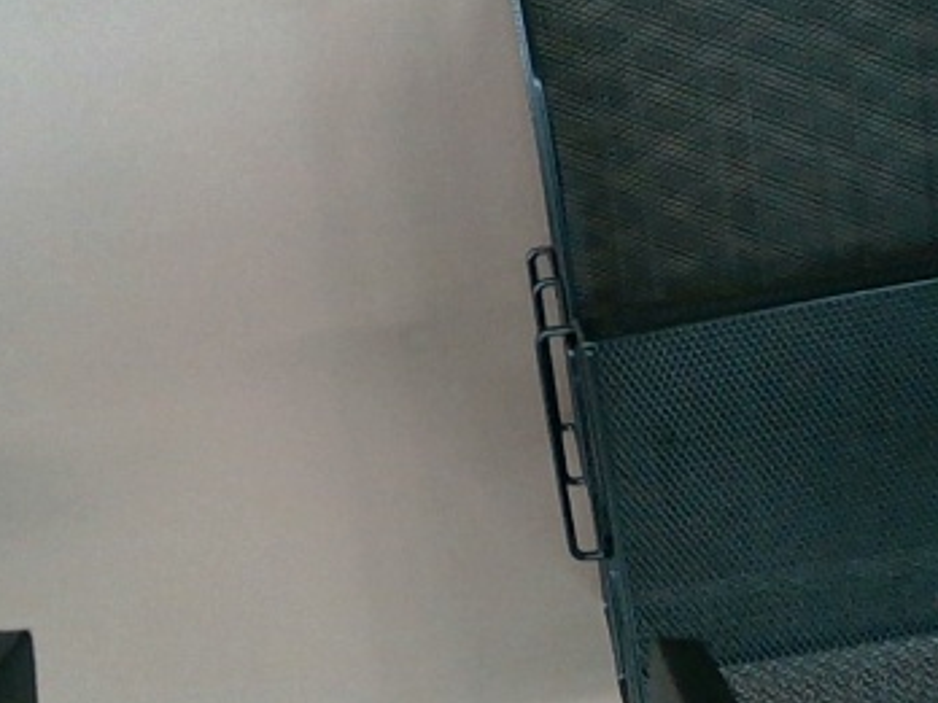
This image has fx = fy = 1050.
Query: Up or down in my own frame, to aim at the basket at pixel <904, 278>?
Result: up
Query: Project the fingertip-to-basket at pixel <904, 278> vector onto the approach axis: how long is it? [centimetres] Just the number.
Result: 17.9
Query: How far is the basket at pixel <904, 278> laterally from where the fingertips are? [centimetres]
Result: 17.0 to the right
